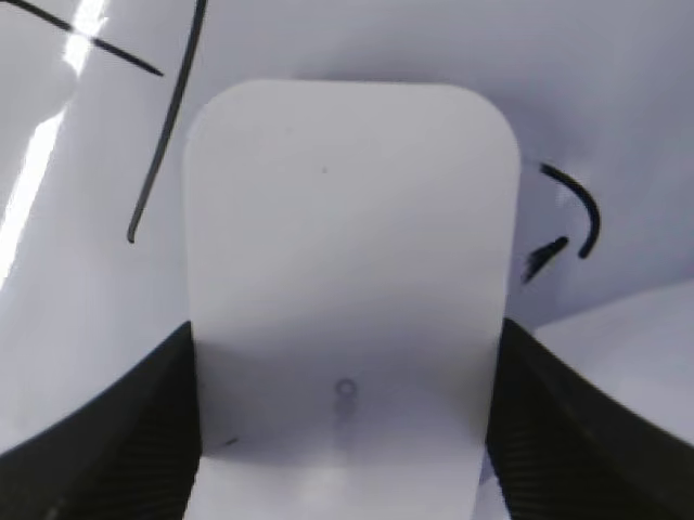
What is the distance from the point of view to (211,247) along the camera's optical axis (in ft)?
0.333

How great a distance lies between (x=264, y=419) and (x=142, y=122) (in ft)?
0.308

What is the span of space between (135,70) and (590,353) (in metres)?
0.153

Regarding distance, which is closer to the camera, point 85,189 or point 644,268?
point 644,268

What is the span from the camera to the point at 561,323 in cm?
15.4

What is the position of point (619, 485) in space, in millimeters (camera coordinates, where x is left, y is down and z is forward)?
(-32, 29, 63)

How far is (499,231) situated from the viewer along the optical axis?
0.332 ft

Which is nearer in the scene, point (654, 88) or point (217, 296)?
point (217, 296)

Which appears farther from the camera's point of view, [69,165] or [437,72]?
[69,165]

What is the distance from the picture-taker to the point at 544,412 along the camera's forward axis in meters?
0.085

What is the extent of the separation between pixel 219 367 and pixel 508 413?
57 millimetres

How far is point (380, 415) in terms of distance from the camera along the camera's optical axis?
0.362ft

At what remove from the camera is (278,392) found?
4.28 inches

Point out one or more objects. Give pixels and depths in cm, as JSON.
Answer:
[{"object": "curved black stroke", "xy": [593, 215], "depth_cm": 14.2}, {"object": "eraser", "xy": [347, 238], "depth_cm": 10.1}]

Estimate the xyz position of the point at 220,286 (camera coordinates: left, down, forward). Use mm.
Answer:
(25, 9, 103)

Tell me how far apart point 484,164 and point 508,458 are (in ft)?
0.183

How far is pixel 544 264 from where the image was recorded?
149 mm

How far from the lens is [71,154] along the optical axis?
16.3 centimetres
